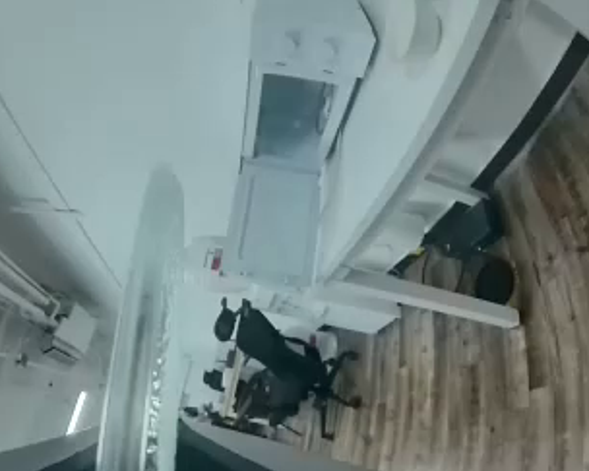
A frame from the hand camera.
Q: Depth estimate for the point at (x=369, y=369), please.
A: 190.0 centimeters.
Q: Give me the depth of the point at (x=16, y=107).
A: 90.1 centimeters.
Q: Estimate the camera's range to the point at (x=206, y=190).
A: 148.8 centimeters.
Q: How far is the point at (x=51, y=103) from where the picture was taken?
A: 94.2 centimeters.
Q: Camera distance of the point at (x=396, y=57)?
A: 51.6 centimeters.
Q: The point at (x=43, y=78) is how far from the camera?
A: 84.2 centimeters.
Q: The point at (x=86, y=26) closer than 40 centimeters to the lens?
A: Nope.
Q: distance the point at (x=206, y=190) and the point at (x=51, y=103)
A: 86.6 centimeters.
